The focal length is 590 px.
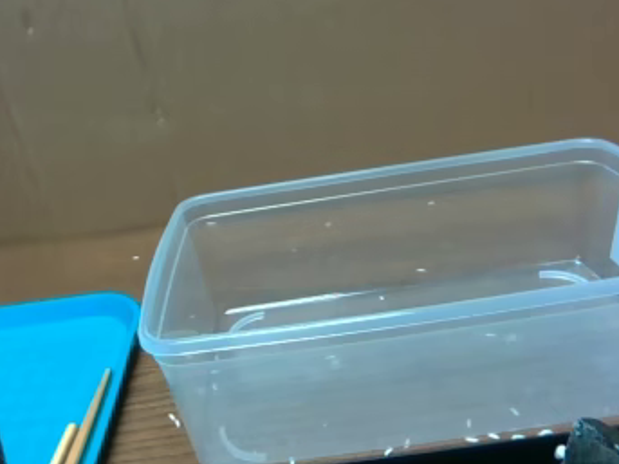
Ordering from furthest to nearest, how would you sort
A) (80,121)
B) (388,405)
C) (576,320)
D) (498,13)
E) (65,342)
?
1. (80,121)
2. (498,13)
3. (65,342)
4. (388,405)
5. (576,320)

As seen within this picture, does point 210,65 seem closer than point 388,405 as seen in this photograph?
No

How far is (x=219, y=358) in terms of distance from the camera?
27.8 centimetres

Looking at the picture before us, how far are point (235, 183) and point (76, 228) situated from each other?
19.2 cm

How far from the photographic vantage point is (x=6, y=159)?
611mm

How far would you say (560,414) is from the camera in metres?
0.324

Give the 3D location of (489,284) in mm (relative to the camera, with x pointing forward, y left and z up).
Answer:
(458, -138, -40)

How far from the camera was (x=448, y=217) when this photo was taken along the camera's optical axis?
443mm

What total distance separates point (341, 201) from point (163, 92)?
0.254 metres

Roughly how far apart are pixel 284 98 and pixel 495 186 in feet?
0.791

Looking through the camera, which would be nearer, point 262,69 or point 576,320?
point 576,320

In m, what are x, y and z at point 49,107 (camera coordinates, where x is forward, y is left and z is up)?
(0.585, 0.266, 0.128)

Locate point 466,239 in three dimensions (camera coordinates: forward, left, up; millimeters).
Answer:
(453, -119, -5)

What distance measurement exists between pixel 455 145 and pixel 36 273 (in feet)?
1.461

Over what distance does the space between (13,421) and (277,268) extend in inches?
8.29

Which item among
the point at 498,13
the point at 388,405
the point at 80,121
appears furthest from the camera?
the point at 80,121

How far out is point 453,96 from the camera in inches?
23.01

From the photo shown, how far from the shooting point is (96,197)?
2.075 ft

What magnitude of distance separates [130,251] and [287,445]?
0.344m

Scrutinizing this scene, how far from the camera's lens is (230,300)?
458 mm

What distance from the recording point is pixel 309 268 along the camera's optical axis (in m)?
0.454

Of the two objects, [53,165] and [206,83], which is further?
[53,165]

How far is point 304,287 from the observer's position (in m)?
0.461
